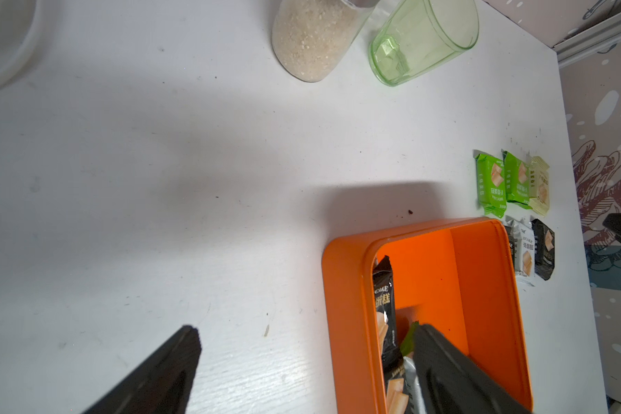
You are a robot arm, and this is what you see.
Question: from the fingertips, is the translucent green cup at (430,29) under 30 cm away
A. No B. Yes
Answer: B

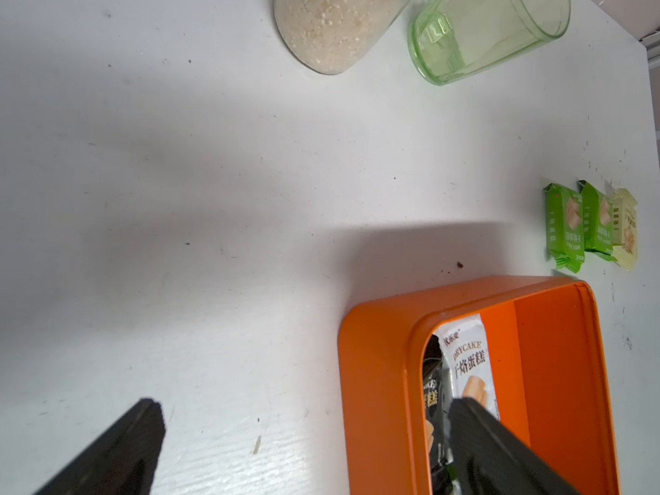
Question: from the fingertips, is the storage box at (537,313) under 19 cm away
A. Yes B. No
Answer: B

